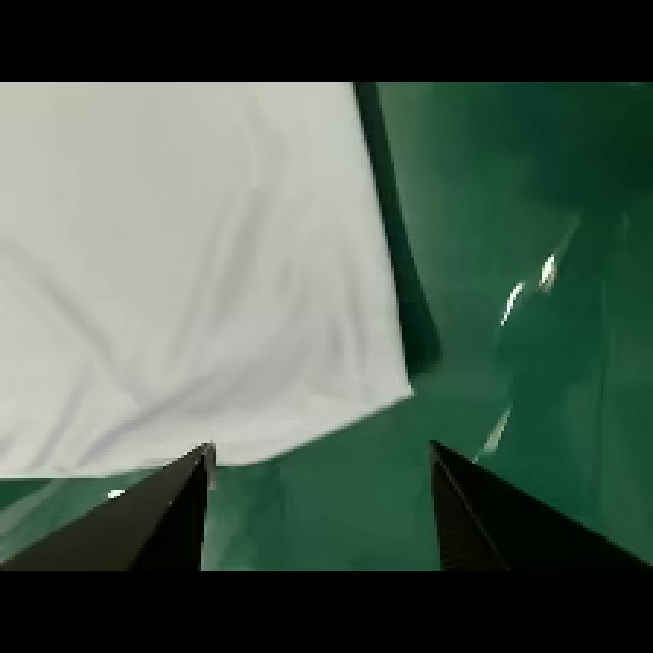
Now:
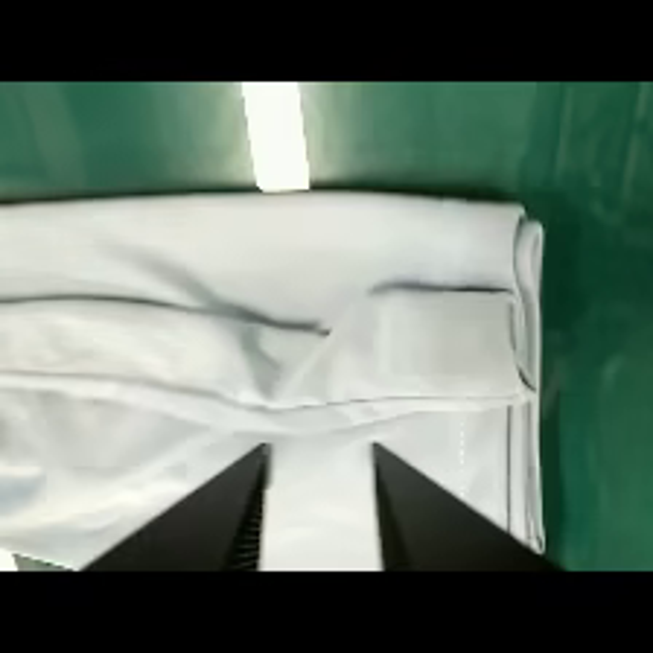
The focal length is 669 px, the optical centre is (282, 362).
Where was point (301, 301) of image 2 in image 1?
out of view
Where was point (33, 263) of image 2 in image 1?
out of view
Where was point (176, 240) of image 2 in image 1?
out of view
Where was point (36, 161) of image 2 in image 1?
out of view
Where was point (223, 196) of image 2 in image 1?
out of view
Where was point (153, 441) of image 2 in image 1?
out of view
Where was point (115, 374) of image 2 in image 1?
out of view
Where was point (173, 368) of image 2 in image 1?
out of view
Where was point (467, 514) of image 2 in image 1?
on the gripper
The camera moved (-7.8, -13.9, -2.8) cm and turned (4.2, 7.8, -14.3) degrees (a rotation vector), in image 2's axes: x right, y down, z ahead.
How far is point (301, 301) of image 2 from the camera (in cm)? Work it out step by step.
In image 1: out of view, so can't triangulate
Depth ~ 23.6 cm
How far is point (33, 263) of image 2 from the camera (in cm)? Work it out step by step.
In image 1: out of view, so can't triangulate
Depth ~ 26.2 cm
